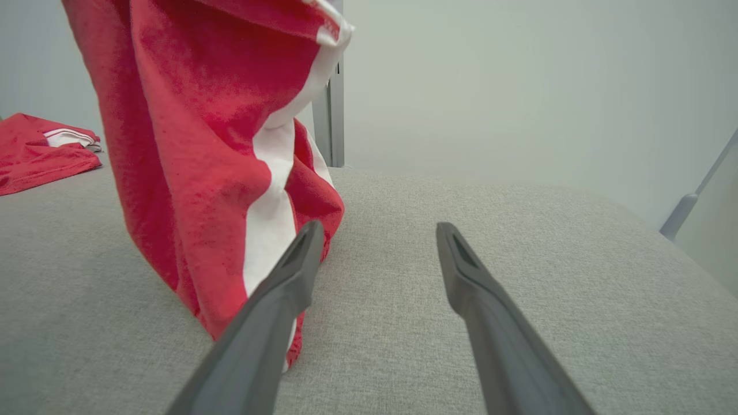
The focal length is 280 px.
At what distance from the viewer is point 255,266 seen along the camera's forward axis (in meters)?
0.159

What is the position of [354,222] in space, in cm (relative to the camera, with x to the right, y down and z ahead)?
(-1.5, 1.8, 31.5)

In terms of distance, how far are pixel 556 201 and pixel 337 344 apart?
0.355 metres

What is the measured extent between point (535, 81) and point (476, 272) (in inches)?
27.66

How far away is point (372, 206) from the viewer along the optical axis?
34.6 centimetres

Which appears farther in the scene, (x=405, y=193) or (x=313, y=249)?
(x=405, y=193)

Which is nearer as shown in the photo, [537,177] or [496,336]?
[496,336]

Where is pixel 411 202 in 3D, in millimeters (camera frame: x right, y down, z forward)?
(54, -5, 362)

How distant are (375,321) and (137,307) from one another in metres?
0.186

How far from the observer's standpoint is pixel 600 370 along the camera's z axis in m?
0.189

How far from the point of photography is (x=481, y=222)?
1.084ft

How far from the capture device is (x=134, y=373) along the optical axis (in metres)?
0.178

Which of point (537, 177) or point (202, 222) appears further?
point (537, 177)

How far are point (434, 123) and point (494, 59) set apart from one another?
7.11 inches

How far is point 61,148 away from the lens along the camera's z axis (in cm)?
40.1

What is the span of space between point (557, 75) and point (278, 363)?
76.7 cm

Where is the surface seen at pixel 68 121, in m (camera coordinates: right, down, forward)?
(-0.862, -0.241, 0.776)

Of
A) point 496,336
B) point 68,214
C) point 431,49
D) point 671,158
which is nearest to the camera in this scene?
point 496,336

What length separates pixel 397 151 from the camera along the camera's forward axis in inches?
28.97

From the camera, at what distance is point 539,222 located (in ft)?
1.114

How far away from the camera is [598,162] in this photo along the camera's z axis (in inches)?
27.50

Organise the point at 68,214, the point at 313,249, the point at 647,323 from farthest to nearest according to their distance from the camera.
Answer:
the point at 68,214
the point at 647,323
the point at 313,249

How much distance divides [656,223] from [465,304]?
3.391 ft
